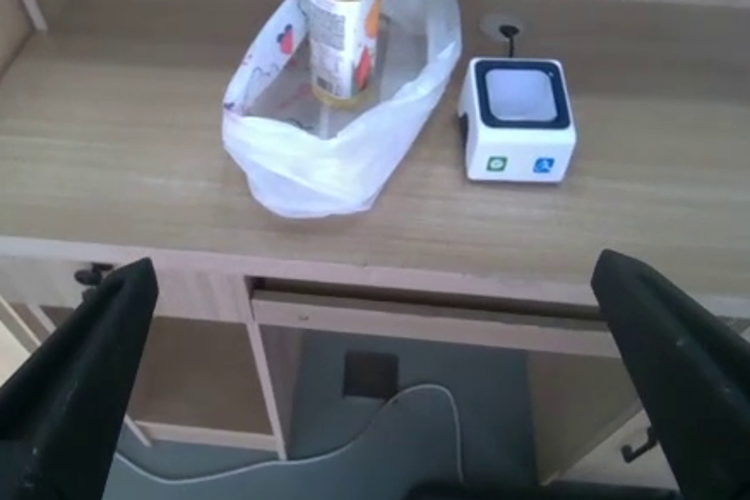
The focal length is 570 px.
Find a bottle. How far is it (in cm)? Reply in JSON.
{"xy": [333, 55], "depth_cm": 58.0}
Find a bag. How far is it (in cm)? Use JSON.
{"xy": [317, 173], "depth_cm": 49.2}
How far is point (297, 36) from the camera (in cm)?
57.6
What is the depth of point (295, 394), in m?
1.216
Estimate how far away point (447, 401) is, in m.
1.204
